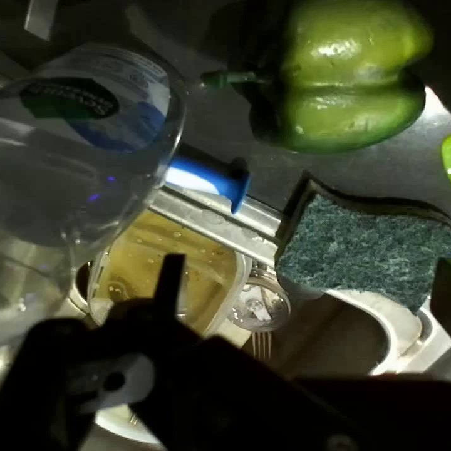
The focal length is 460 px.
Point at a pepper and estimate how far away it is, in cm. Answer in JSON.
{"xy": [342, 91], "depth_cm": 20.0}
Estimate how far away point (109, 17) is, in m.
0.273
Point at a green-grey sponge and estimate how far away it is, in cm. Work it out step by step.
Location: (367, 243)
Edges: (362, 290), (383, 199)
Span in the image = √((383 − 362)² + (290 − 199)²) = 93 px
Physical span ≈ 6.8 cm
Depth = focal length × physical span ÷ span in the image = 460 × 6.8 ÷ 93 = 33.6 cm
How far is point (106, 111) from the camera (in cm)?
19.6
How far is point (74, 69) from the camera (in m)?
0.219
